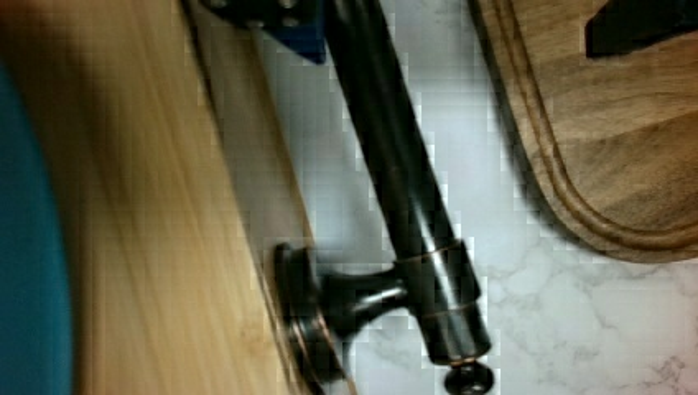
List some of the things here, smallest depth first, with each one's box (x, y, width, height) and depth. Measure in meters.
1. blue plate: [0, 64, 72, 331]; 0.104 m
2. wooden cutting board: [0, 0, 309, 395]; 0.125 m
3. wooden cutting board: [471, 0, 227, 262]; 0.235 m

